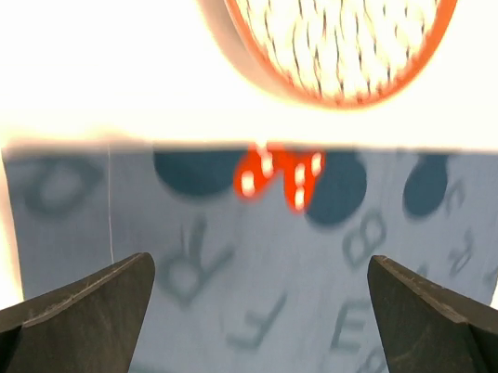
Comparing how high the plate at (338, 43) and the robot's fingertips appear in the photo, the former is higher.
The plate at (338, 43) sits 19.9 cm from the gripper's fingertips.
